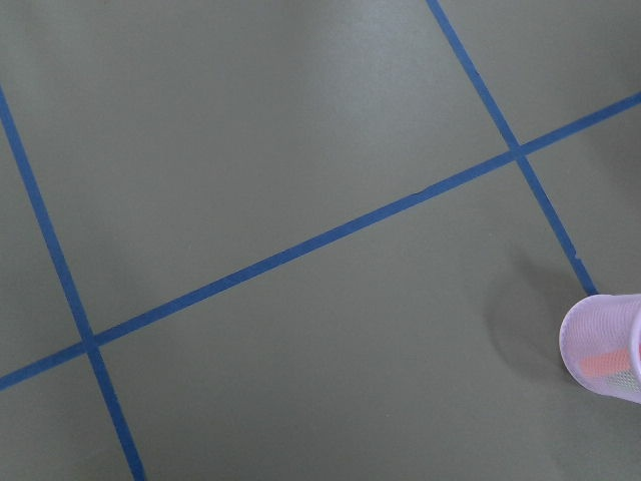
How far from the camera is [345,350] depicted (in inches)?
15.27

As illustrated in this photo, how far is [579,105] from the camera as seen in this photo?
0.424 metres

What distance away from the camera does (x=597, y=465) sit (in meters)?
0.378

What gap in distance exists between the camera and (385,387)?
384 millimetres

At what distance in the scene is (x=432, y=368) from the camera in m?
0.387

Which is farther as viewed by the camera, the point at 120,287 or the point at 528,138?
the point at 528,138

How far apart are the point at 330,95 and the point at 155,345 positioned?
0.867 ft

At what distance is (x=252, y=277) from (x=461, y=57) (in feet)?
0.906

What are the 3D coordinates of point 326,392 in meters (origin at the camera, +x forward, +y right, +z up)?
(0.383, 0.004, -0.123)

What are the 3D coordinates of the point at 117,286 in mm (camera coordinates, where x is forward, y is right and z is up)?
(391, -171, -37)

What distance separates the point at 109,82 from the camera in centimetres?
41.8

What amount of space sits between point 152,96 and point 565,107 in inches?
14.73

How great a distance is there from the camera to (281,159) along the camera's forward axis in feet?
1.348

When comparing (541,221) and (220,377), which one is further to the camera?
(541,221)

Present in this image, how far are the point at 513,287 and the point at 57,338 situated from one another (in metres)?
0.385

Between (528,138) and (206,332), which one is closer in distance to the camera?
(206,332)

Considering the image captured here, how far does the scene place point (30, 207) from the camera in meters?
0.400

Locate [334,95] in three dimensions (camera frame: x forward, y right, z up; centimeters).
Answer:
(42.1, 1.2, 13.3)

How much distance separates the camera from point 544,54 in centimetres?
43.1

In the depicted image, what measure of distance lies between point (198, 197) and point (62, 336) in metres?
0.160

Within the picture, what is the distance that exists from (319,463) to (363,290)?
5.66 inches
